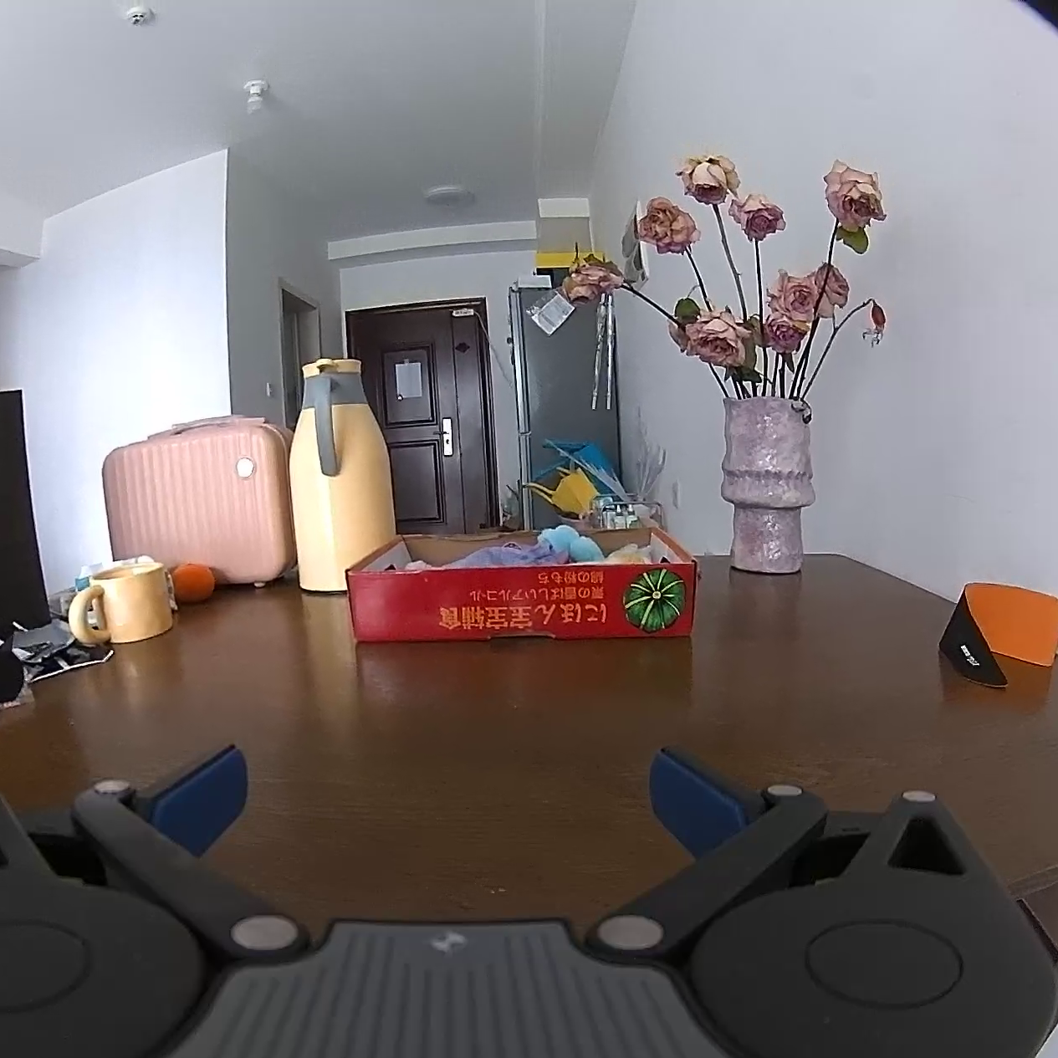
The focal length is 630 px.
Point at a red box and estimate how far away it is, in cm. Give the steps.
Location: (576, 598)
Opposite edges: (348, 588), (695, 581)
Apparent size = sqrt((695 - 348)**2 + (588 - 581)**2) = 347 px
True size ~ 32.2 cm
Depth = focal length * true size / apparent size = 630 * 32.2 / 347 = 58.5 cm
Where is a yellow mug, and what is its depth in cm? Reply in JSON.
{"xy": [130, 598], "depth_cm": 64.5}
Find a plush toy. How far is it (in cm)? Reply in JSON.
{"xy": [191, 579], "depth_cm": 80.8}
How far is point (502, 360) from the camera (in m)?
4.756
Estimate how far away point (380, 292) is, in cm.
471.0
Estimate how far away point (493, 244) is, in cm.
432.2
